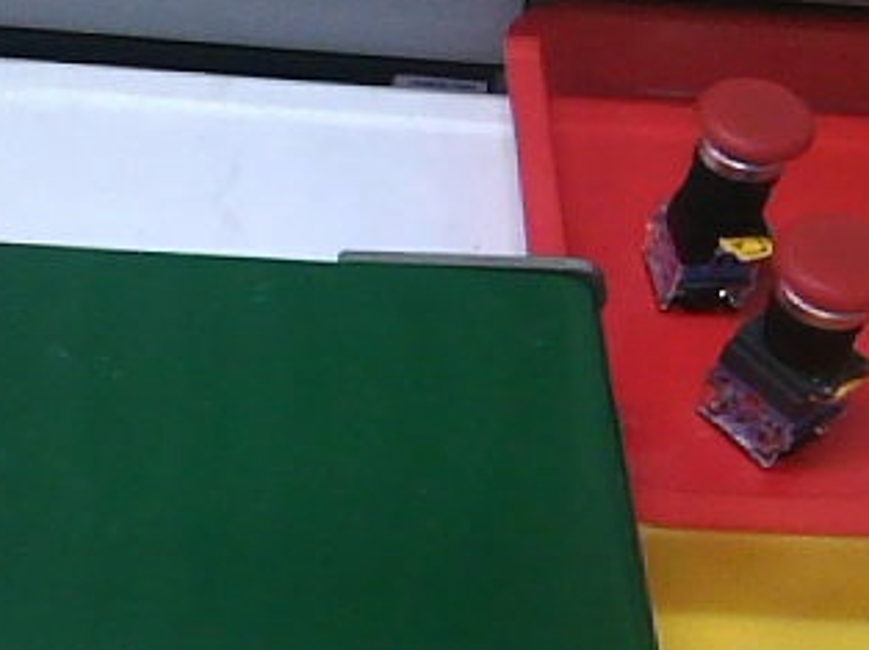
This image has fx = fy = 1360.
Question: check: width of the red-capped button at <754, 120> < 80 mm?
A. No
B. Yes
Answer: B

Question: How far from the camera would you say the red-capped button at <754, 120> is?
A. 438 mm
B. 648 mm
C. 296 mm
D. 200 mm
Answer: A

